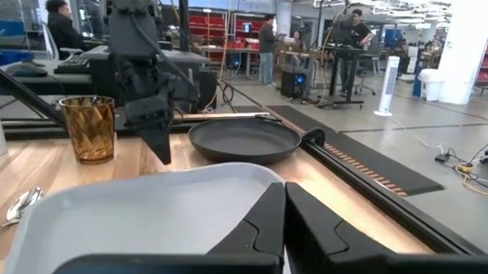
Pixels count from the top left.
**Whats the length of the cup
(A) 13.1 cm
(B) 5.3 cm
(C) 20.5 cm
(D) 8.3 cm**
(A) 13.1 cm

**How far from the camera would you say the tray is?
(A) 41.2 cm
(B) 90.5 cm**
(A) 41.2 cm

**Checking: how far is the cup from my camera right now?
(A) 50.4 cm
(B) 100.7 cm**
(A) 50.4 cm

